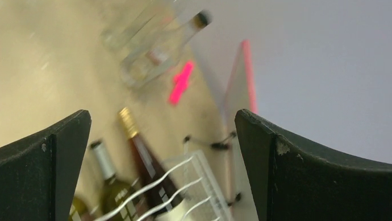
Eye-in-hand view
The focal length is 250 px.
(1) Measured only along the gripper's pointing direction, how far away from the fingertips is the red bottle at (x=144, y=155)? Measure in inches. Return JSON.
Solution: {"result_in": 4.9}
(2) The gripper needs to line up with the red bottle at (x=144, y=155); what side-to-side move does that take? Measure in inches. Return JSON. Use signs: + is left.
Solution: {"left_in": 1.6}
